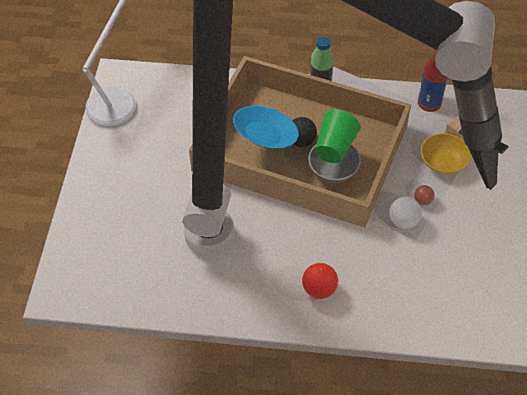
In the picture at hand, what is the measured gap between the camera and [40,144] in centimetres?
300.2

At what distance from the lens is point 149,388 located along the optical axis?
2.488 meters

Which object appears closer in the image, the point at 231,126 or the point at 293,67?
the point at 231,126

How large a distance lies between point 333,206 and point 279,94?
367 millimetres

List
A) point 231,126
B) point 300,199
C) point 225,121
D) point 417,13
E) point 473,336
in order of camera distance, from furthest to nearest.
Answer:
point 231,126, point 300,199, point 473,336, point 225,121, point 417,13

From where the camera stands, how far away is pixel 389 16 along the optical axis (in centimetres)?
126.8

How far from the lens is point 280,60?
3.225 metres

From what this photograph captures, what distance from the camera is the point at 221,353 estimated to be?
8.361ft

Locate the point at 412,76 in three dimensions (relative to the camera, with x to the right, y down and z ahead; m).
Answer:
(0.526, -0.428, 3.176)

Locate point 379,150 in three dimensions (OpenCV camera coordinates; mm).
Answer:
(257, -105, 2002)

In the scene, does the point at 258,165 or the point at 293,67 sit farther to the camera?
the point at 293,67

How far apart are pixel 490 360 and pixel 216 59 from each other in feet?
2.570

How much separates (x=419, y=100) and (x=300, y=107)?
0.899 feet

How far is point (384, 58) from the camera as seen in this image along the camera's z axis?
10.594 ft

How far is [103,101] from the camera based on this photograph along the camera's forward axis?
6.798ft

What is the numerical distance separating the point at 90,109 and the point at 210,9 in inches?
31.71

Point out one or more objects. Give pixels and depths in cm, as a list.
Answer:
- bowl [445,153]: 199.4 cm

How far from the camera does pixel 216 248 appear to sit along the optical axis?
1825 mm
